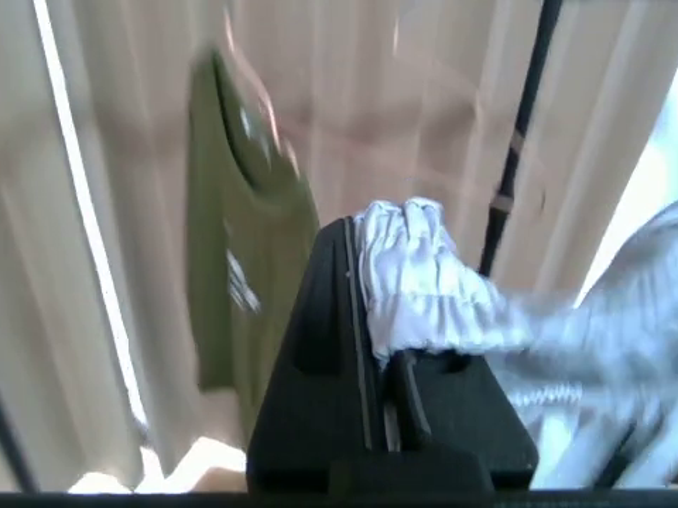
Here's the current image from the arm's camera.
Operator: Which of pixel column 554, row 115 or pixel column 45, row 47 is the shorter distance from the camera?
Robot: pixel column 45, row 47
Operator: What is the Euclidean distance between pixel column 554, row 115 and pixel column 538, row 122? Answer in millimeters. Leave out the unit.
Robot: 58
Operator: how far away is pixel column 136, row 401 from the camera in this shot
Answer in millimeters. Leave out the unit.
Robot: 946
Operator: Check whether the distance from the camera to pixel column 181, row 371 exceeds 500 mm. True or false?
Robot: true
Operator: Estimate the camera's range to pixel column 444, row 74. Answer in millimeters. Leave out the unit.
Robot: 910
Operator: What's the distance to pixel column 353, row 30 from the camera position? Answer in millimeters. Leave out the unit.
Robot: 787
Operator: Find the depth of pixel column 538, row 122. Answer in millimeters. Leave out the unit.
Robot: 1070
